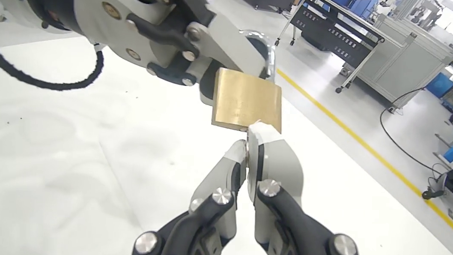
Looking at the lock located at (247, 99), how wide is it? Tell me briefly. A grasp on the lock located at (247, 99) requires a jaw opening of about 4.5 cm.
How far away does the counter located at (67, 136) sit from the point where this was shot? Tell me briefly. The distance from the camera to the counter located at (67, 136) is 28.5 cm.
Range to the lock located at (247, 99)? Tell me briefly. Seen from the camera, the lock located at (247, 99) lies at a depth of 12.8 cm.
